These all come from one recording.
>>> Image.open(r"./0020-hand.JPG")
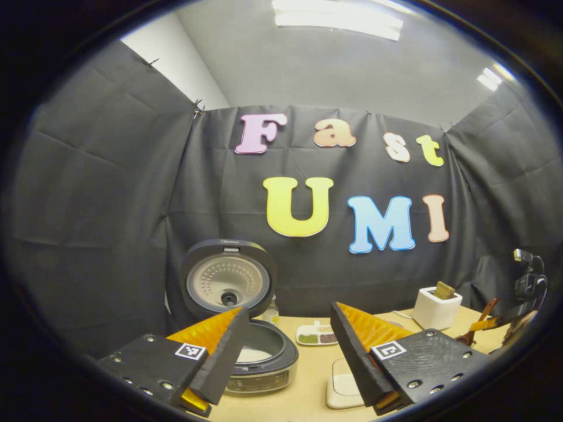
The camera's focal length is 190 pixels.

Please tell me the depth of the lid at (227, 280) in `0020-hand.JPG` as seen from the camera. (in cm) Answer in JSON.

{"estimate_cm": 46.7}

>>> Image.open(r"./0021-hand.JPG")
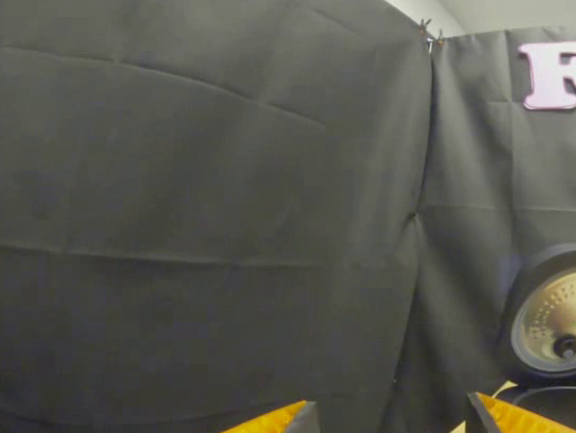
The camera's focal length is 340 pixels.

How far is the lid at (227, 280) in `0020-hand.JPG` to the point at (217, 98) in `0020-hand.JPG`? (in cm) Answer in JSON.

{"estimate_cm": 314.8}

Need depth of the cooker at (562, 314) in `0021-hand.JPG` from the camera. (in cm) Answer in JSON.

{"estimate_cm": 37.9}

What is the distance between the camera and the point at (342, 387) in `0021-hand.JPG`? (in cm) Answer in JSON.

{"estimate_cm": 83.9}

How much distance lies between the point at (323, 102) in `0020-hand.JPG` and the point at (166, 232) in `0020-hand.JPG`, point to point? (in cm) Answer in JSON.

{"estimate_cm": 299.4}

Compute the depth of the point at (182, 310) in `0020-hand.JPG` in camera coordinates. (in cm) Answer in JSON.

{"estimate_cm": 83.2}

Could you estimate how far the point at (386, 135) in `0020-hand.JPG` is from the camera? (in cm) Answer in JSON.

{"estimate_cm": 102.2}

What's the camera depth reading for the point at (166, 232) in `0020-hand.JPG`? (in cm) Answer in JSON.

{"estimate_cm": 91.0}

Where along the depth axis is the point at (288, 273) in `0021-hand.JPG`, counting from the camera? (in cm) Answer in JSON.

{"estimate_cm": 80.7}

